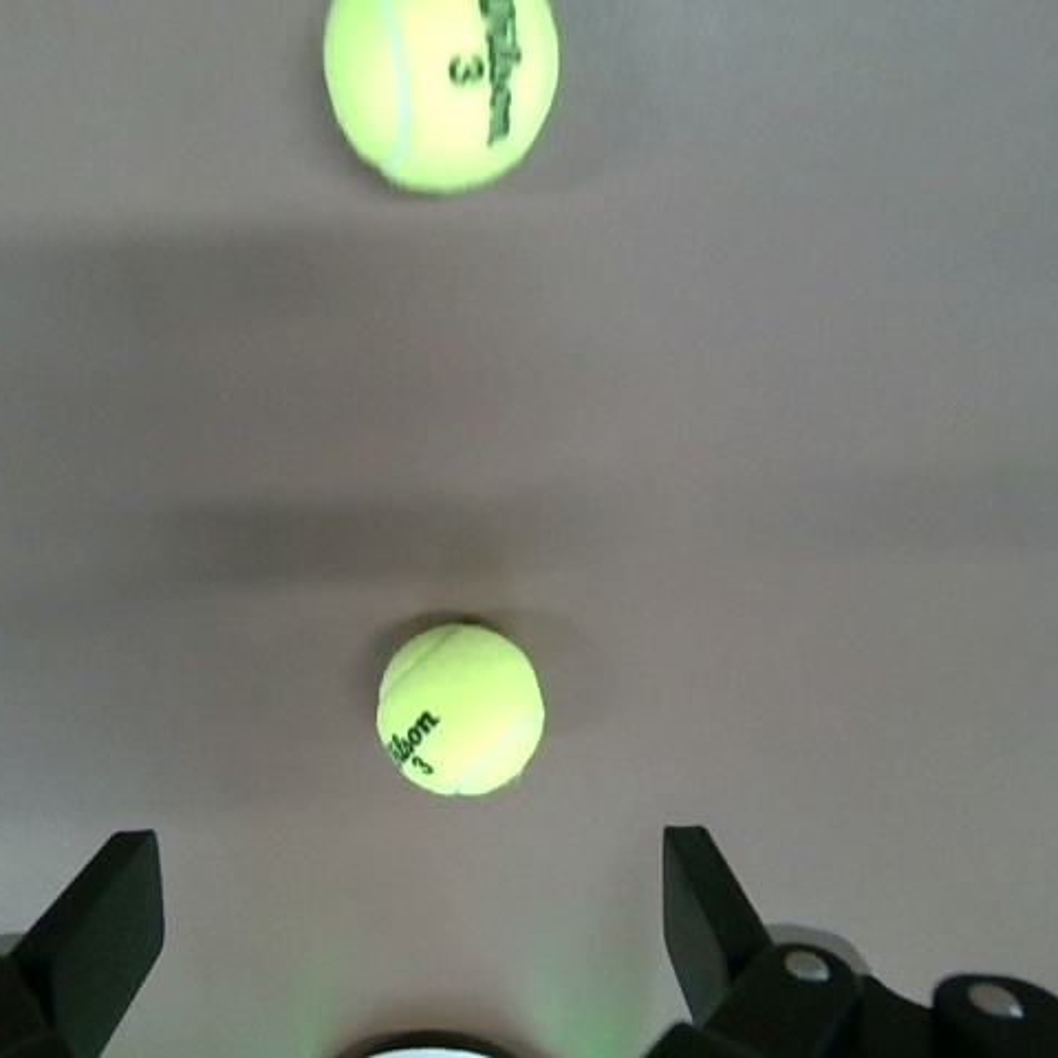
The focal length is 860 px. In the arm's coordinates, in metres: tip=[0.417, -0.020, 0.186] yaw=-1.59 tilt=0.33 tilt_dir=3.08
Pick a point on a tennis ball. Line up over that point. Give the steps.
Tennis ball: at (441, 87)
Where the gripper would land: (440, 477)
Gap right in the image: about 0.005 m
Gap up in the image: about 0.134 m
Image right, in the arm's axes = (cos(yaw), sin(yaw)) = (cos(-1.59), sin(-1.59)) = (-0.019, -1.000)
Image up, in the arm's axes = (-sin(yaw), cos(yaw)) = (1.000, -0.019)
Move = gap right * image right + gap up * image up = 0.005 * (-0.019, -1.000) + 0.134 * (1.000, -0.019) = (0.134, -0.008) m
Goal = tip + move = (0.417, -0.020) + (0.134, -0.008) = (0.551, -0.028) m
Distance to move = sqrt(0.134^2 + (-0.008)^2) = 0.134 m
Lined up before the move (within 0.02 m)? 0.134 >= 0.02, so no
